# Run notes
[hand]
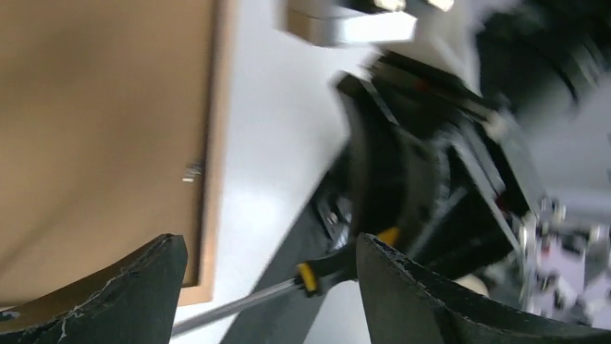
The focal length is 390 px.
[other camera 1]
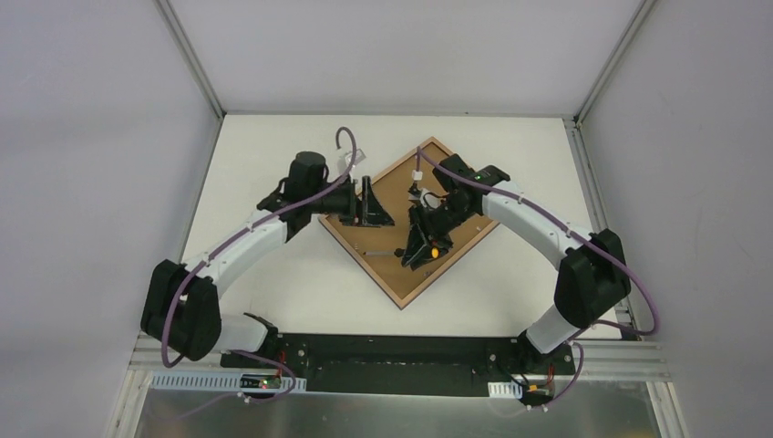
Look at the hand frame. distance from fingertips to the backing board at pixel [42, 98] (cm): 19.2
